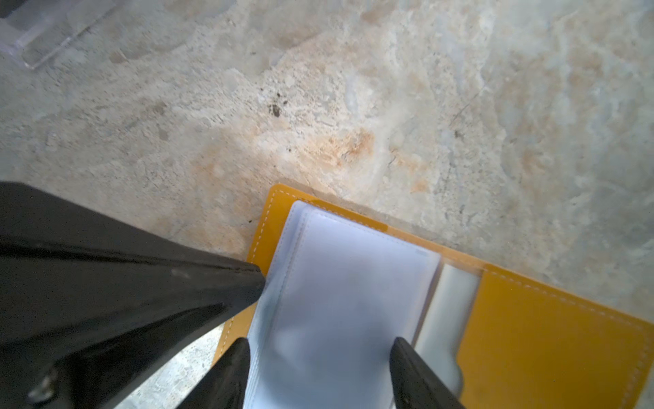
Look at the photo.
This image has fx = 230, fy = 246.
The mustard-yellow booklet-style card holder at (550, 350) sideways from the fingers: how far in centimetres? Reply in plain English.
Lining my fingers up with the mustard-yellow booklet-style card holder takes a sideways move of 10.8 centimeters to the right.
